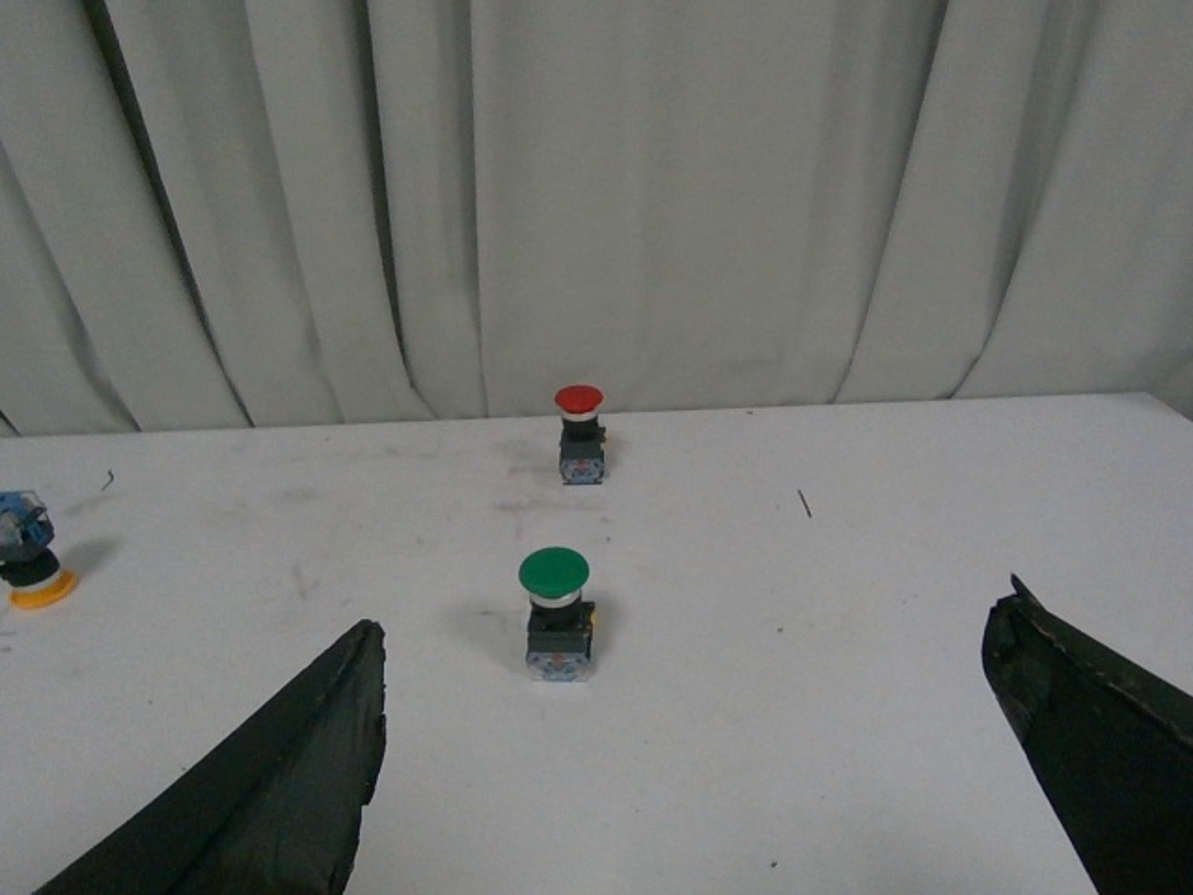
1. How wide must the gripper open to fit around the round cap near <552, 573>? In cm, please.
3.7 cm
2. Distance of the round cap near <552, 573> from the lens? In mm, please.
401 mm
